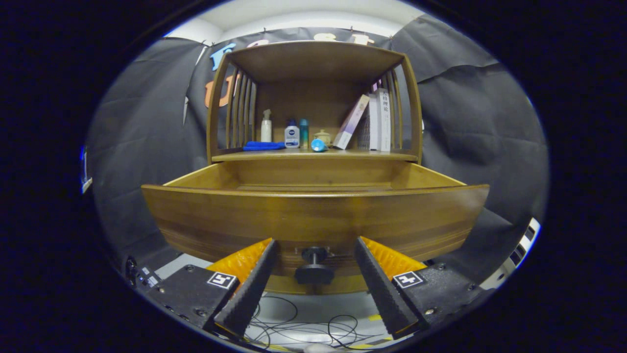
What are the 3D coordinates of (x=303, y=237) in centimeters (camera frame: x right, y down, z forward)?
(-1.3, 6.3, 14.0)

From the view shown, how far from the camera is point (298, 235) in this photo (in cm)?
13.9

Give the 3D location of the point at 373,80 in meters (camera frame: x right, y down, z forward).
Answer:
(0.247, -0.502, 0.530)

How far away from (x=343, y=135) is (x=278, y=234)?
1.445 feet

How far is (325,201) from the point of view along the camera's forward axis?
129 millimetres

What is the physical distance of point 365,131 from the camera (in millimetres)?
562

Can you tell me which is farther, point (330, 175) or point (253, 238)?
point (330, 175)

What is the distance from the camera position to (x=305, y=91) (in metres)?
0.603

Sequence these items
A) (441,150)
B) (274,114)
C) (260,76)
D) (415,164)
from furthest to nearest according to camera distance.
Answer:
(441,150) → (274,114) → (260,76) → (415,164)

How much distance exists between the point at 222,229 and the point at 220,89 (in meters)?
0.400

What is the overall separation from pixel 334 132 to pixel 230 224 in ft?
2.029

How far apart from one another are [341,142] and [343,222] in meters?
0.414

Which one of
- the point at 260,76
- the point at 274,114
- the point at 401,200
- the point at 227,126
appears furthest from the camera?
the point at 274,114

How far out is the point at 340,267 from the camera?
0.155 m

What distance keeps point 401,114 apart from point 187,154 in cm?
127.8

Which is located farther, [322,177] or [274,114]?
[274,114]

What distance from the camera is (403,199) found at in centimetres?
13.1

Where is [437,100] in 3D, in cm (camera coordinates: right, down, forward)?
(74.3, -55.6, 62.7)

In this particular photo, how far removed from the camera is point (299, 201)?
0.423ft

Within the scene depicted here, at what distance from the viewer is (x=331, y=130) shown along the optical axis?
65.7cm

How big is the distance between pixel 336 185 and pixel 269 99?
532 millimetres

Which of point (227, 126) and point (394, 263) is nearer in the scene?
point (394, 263)

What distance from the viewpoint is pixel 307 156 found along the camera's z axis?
33.5 cm
